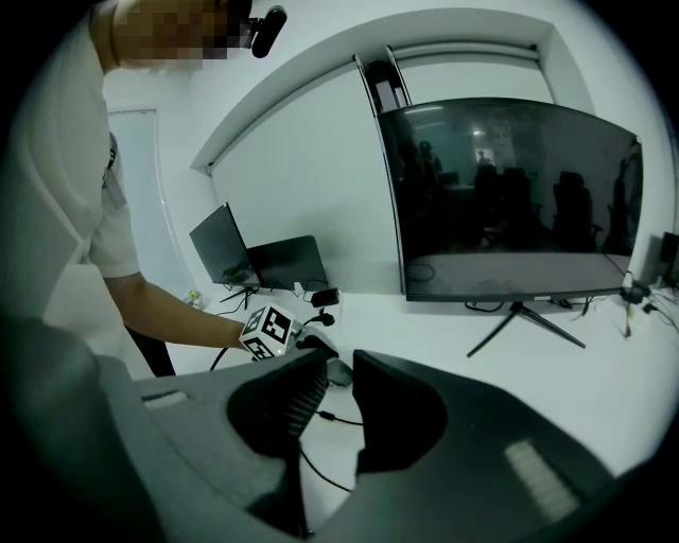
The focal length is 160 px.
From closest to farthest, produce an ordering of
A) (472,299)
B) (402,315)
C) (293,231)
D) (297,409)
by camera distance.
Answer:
1. (297,409)
2. (472,299)
3. (402,315)
4. (293,231)

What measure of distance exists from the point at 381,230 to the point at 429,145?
1.572 feet

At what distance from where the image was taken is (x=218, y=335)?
247mm

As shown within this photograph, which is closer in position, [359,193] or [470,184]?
[470,184]

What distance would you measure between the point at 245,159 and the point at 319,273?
88.1cm

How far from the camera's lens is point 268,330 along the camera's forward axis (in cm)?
23.9

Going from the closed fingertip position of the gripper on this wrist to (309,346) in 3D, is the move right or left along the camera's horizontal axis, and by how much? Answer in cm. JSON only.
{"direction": "left", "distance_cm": 6.1}

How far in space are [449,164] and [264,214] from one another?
0.965 meters

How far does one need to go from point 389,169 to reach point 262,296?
0.815 meters

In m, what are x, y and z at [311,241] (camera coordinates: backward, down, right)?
(-0.593, -0.108, -0.109)

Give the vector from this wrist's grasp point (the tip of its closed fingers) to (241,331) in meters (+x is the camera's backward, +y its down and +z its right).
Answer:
(-0.174, 0.070, -0.191)

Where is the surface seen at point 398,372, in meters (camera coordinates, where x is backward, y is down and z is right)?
(-0.070, 0.052, 0.029)

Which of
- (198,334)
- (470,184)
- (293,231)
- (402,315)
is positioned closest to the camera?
(470,184)

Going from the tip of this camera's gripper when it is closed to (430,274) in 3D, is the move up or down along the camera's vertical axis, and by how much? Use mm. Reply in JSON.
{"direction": "up", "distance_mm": 45}

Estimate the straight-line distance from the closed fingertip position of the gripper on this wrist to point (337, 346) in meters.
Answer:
0.321

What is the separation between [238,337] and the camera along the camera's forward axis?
0.892ft

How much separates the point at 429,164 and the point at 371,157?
0.455m

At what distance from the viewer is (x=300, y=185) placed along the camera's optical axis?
2.398 feet

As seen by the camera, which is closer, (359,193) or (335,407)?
(335,407)

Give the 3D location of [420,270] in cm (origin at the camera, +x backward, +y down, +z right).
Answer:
(-30.1, 0.2, 16.1)

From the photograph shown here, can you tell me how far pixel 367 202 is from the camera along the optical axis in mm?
644

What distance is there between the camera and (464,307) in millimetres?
395

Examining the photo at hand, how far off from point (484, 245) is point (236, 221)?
1.353 meters

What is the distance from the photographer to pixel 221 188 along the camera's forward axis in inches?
38.77

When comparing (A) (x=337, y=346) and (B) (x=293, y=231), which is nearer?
(A) (x=337, y=346)

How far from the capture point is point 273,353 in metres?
0.229

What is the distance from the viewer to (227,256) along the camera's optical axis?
2.148 ft
